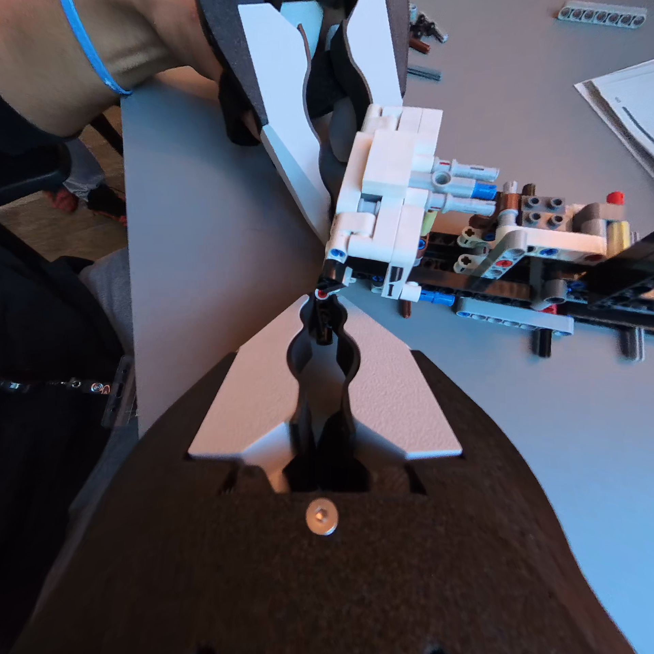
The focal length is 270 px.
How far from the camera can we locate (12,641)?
230mm

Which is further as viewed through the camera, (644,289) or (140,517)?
(644,289)

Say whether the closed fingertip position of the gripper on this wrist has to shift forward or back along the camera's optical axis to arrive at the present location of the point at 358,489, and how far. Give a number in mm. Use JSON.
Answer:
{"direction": "back", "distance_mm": 22}

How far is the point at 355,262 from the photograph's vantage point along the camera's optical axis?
0.382 ft

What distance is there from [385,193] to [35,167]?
0.399 m

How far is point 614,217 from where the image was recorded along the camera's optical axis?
0.329 feet

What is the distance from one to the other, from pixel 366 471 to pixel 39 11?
0.356 m

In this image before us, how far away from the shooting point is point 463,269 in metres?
0.133

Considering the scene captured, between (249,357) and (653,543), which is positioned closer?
(249,357)

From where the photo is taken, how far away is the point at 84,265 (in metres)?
0.374

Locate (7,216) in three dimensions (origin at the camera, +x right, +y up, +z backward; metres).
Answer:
(-1.419, 0.490, -1.219)

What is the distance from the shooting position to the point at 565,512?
4.70 inches

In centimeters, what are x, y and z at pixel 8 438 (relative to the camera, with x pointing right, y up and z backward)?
(-26.8, -9.4, -23.0)

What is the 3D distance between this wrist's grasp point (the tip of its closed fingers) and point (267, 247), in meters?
0.057

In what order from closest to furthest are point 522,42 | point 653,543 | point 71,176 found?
point 653,543
point 522,42
point 71,176

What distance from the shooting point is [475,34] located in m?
0.214

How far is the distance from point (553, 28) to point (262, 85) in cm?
24.9

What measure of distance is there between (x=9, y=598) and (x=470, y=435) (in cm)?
39.0

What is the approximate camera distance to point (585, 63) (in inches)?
7.63

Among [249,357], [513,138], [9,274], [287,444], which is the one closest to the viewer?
[287,444]

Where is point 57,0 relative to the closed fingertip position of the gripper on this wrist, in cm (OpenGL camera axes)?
(-17.5, 19.8, -2.7)

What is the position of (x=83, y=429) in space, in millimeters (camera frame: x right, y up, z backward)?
(-235, -99, -265)

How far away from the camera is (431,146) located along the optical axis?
0.337 ft

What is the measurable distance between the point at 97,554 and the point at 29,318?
0.346 metres

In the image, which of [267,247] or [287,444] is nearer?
[287,444]

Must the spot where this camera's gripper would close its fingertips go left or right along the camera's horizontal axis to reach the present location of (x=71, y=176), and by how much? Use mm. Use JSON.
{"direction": "left", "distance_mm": 968}

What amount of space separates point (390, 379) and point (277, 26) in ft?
0.495
